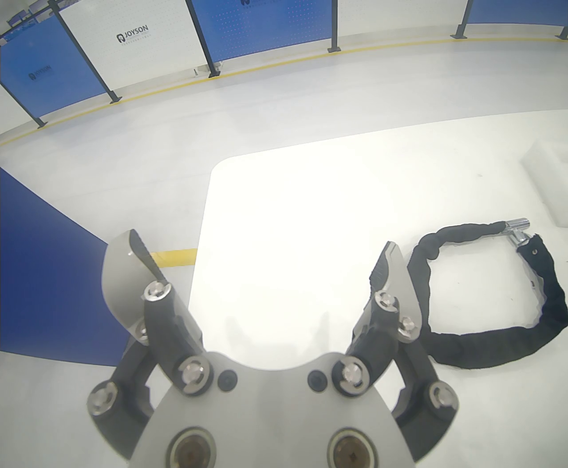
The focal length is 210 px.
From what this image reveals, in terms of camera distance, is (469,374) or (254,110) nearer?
(469,374)

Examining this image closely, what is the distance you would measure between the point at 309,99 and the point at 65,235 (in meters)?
2.04

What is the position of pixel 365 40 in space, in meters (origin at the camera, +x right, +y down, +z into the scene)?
(1.095, -2.392, 2.447)

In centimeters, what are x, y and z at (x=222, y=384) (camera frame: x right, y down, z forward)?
(-1.6, 4.4, 6.1)

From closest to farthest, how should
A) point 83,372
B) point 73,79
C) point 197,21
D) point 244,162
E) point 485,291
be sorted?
point 485,291 → point 244,162 → point 83,372 → point 197,21 → point 73,79

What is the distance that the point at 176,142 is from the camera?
1.89 m

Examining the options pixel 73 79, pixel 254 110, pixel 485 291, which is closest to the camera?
pixel 485 291

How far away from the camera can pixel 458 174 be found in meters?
0.38

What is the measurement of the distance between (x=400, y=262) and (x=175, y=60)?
140.01 inches

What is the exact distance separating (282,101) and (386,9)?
1.75 metres

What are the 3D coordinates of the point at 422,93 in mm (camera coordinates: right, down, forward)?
(1245, -1206, 1717)

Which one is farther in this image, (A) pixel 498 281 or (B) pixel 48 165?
(B) pixel 48 165

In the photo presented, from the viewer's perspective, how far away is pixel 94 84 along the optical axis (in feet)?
8.73

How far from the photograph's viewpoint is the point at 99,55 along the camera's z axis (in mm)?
2384

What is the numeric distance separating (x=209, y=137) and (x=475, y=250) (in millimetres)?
1988

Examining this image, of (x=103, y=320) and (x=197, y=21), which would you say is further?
(x=197, y=21)

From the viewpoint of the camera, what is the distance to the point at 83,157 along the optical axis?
6.869 ft

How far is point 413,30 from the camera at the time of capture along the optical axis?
2319 millimetres

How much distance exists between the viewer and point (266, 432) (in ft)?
0.17

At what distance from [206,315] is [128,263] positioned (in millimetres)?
257

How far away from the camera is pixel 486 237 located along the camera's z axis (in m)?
0.30

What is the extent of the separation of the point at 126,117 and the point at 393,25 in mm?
3344

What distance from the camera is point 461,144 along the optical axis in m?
0.42
